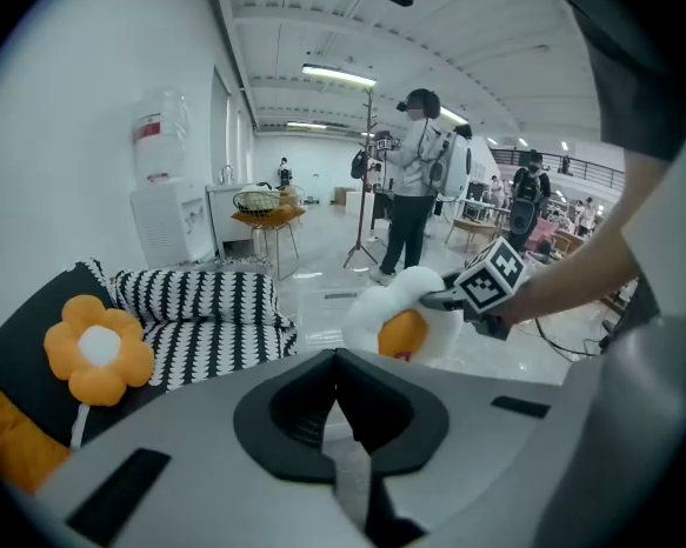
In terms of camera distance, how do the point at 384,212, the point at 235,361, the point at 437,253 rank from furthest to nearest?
the point at 384,212
the point at 437,253
the point at 235,361

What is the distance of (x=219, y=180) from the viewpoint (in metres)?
1.62

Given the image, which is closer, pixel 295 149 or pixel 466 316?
pixel 466 316

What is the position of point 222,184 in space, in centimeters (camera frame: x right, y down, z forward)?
(-141.8, -106.8, 170.4)

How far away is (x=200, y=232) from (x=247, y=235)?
3.461 ft

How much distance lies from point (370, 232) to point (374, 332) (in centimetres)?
300.1

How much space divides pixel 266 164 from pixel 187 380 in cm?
610.9

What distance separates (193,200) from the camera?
68.4 cm

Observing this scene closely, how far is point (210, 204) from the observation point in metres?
1.47

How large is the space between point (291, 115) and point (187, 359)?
19.987 ft

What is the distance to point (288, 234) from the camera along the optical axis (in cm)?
270.3

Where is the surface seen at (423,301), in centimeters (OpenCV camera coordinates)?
(16.0, 5.6, 33.9)

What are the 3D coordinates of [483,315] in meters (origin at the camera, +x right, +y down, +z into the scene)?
(0.231, 0.070, 0.250)

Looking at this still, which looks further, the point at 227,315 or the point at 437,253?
the point at 437,253

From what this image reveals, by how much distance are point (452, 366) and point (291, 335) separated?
893mm

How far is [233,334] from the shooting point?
0.46 m

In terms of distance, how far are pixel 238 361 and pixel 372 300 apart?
0.37 m

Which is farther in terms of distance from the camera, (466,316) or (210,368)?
(210,368)

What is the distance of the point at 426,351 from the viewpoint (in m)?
0.36

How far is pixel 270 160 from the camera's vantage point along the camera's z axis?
4.69 m

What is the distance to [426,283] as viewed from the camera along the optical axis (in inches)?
13.48

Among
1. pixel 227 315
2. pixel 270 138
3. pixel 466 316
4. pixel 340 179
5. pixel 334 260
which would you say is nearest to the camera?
pixel 466 316

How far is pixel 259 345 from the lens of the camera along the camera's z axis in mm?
460
